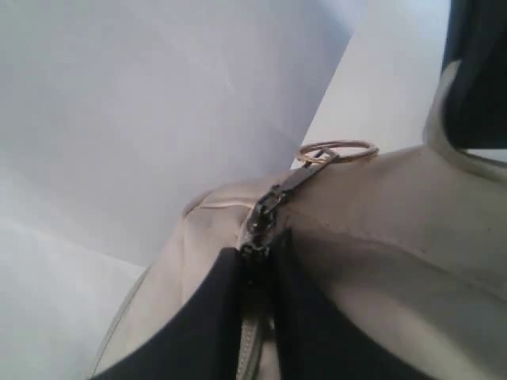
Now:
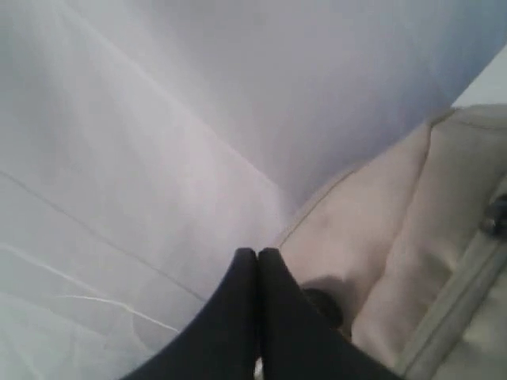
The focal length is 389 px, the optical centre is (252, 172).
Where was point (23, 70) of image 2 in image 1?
out of view
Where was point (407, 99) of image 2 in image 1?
[260, 156]
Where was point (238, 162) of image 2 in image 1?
[108, 265]
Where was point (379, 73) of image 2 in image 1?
[225, 141]
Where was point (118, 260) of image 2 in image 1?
out of view
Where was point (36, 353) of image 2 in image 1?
out of view
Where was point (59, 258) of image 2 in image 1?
out of view
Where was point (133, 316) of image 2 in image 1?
out of view
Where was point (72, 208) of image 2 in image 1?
out of view
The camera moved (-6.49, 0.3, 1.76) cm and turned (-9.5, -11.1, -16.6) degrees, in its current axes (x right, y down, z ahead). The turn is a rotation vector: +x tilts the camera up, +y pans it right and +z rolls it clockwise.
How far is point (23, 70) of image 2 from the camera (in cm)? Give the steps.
Same point in image 1: out of view, so can't triangulate
Estimated depth ≈ 30.8 cm
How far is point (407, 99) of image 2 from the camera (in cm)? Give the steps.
Same point in image 1: (260, 156)
Lens distortion: small
Corrected for the turn = (260, 156) rotated by (9.5, 11.1, 16.6) degrees = (351, 104)
Parallax in x = 351 − 407 = -56 px
Pixels from centre = 351 − 252 = 99 px
Depth = (focal length × move right − pixels from centre × move ahead) / parallax = (389 × (-6.49) − 99 × 1.76) / (-56) = (-2524.61 − 174.24) / (-56) = -2698.85 / (-56) = 48.2 cm
